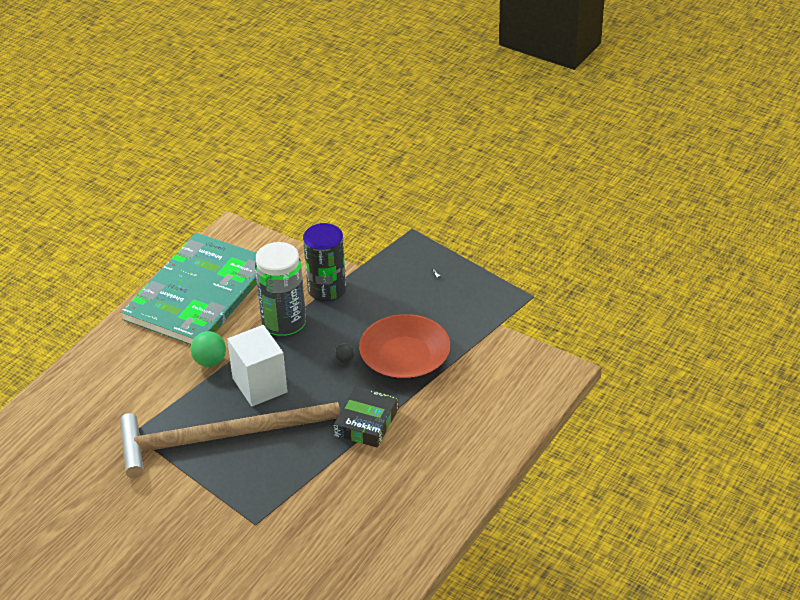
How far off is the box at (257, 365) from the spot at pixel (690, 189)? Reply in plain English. The segment joining the spot at pixel (690, 189) and the box at (257, 365) has a length of 1.8 m.
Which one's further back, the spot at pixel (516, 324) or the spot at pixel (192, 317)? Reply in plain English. Between the spot at pixel (516, 324) and the spot at pixel (192, 317), the object deeper in the scene is the spot at pixel (516, 324).
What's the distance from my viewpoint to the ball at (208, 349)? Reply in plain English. The camera's distance to the ball at (208, 349) comes out to 2.4 m.
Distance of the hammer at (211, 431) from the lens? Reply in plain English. From where the picture was taken, the hammer at (211, 431) is about 2.3 m away.
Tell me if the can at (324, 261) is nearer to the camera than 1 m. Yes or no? No.
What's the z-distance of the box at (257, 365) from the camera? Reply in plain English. In camera coordinates, the box at (257, 365) has a depth of 2.4 m.
